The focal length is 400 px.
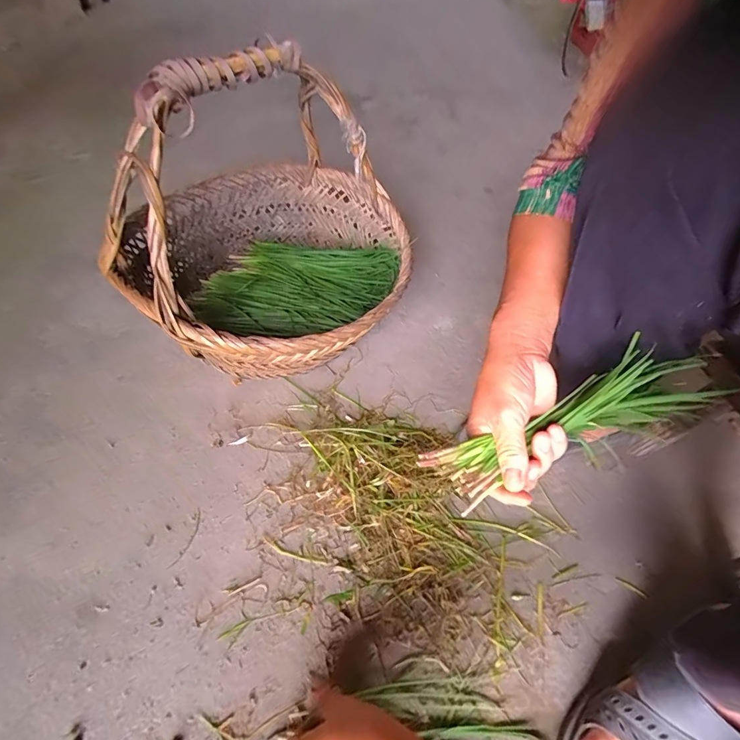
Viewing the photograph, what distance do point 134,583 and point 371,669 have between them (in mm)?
283

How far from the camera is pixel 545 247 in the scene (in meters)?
0.357

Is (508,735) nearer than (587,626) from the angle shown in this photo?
Yes

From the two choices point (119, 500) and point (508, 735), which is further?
point (119, 500)

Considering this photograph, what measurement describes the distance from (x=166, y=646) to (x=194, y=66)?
61.2cm

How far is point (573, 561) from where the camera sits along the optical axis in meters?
0.467

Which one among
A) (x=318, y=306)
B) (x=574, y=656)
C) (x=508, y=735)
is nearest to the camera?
(x=508, y=735)

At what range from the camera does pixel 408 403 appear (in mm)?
603

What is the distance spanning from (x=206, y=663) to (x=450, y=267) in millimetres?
769

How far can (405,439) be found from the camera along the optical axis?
0.556 m

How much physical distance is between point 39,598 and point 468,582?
483 mm

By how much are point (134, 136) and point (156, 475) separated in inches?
16.17

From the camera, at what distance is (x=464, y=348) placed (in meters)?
0.683

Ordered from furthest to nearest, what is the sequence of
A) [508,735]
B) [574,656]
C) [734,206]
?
[574,656] → [508,735] → [734,206]

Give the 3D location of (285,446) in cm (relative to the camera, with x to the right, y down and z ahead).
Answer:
(-12.0, 10.8, 55.7)

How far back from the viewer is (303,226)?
79.7cm

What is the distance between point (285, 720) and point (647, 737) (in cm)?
31.9

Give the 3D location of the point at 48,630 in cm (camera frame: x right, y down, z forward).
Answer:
(-34.7, 28.1, 42.6)

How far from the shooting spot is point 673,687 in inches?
13.56

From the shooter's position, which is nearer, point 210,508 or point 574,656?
point 574,656

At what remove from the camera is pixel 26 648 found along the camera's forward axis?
416 mm

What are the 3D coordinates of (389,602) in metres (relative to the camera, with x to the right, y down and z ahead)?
(0.021, 0.257, 0.439)

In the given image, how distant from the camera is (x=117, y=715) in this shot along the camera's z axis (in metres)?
0.384
